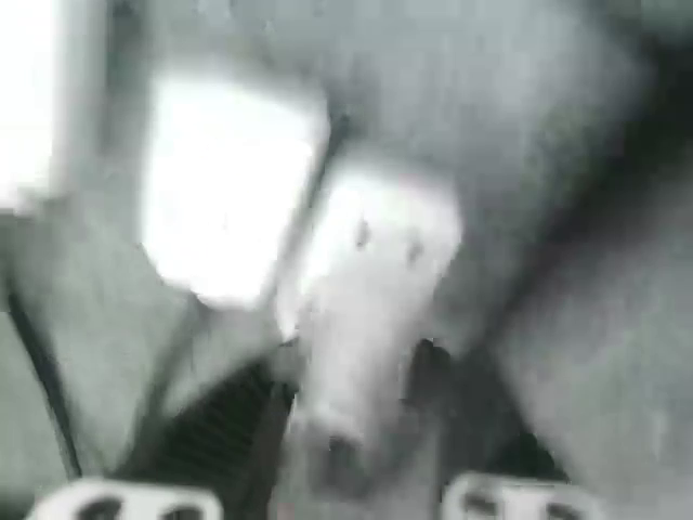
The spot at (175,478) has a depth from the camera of 79 millimetres.
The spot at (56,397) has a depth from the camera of 164 millimetres.
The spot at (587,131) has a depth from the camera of 110 millimetres.
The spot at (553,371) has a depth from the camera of 148 millimetres.
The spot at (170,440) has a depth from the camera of 87 millimetres.
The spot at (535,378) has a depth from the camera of 150 millimetres.
